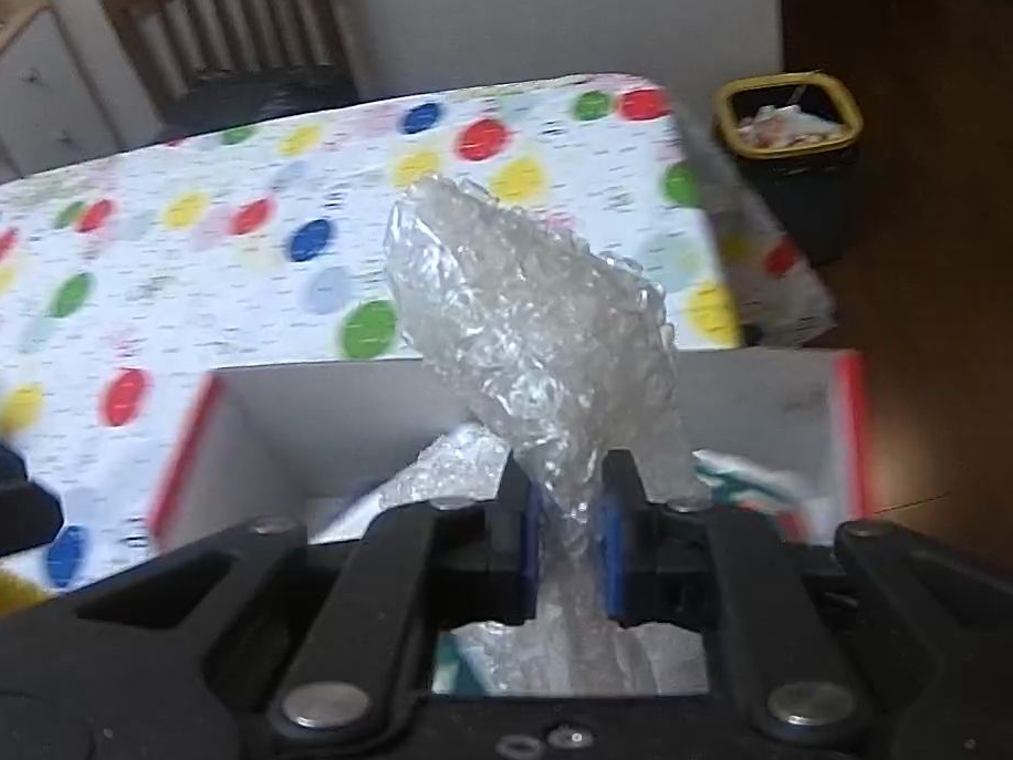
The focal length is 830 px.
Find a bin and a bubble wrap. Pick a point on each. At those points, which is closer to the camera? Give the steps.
Bin: at (802, 183), depth ~ 135.8 cm
Bubble wrap: at (550, 337), depth ~ 13.9 cm
Compare the depths: 13.9 < 135.8
Closer: bubble wrap
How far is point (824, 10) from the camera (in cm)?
215.0
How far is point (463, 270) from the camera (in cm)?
14.4
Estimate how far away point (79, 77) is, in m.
1.30
